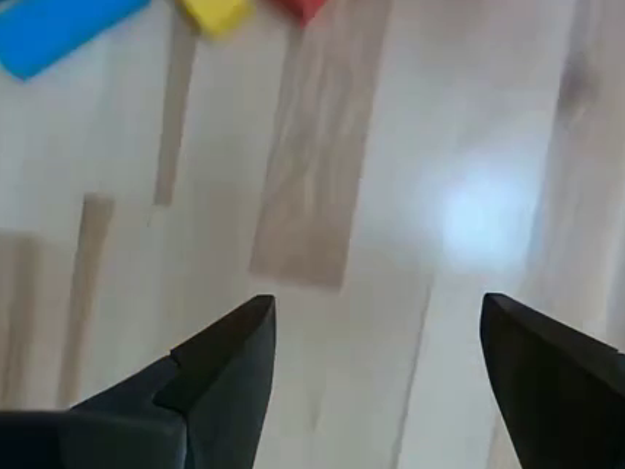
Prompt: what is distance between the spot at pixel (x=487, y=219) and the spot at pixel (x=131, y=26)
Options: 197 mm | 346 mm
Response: 197 mm

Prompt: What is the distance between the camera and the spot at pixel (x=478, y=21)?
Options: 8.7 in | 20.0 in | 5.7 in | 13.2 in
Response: 8.7 in

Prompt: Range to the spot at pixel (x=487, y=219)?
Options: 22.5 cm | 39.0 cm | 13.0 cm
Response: 22.5 cm

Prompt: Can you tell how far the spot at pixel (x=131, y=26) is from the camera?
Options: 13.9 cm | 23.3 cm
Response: 23.3 cm

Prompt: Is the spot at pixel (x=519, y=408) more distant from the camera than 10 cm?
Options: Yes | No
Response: No

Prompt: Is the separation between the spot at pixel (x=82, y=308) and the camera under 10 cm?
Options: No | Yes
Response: No

